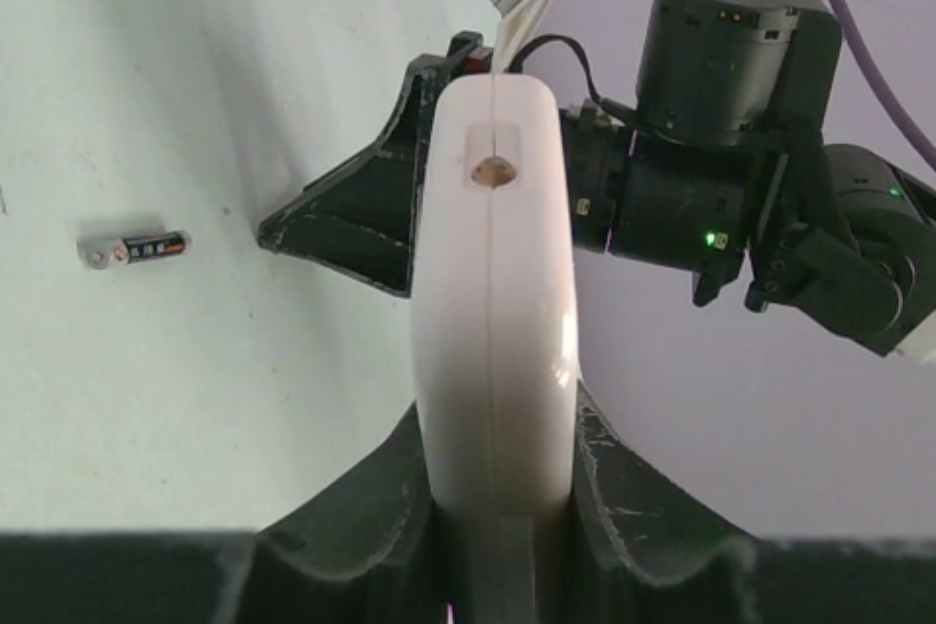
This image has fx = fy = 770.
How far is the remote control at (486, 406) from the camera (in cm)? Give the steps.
True size ≈ 1.8 cm
Edge pixels: (417, 409), (577, 404)
Size in pixels = √((577 - 417)² + (409 - 404)²) = 160 px
Distance = focal length · true size / size in pixels = 770 · 1.8 / 160 = 8.7 cm
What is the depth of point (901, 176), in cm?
34.0
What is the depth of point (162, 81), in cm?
32.1
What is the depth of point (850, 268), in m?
0.298
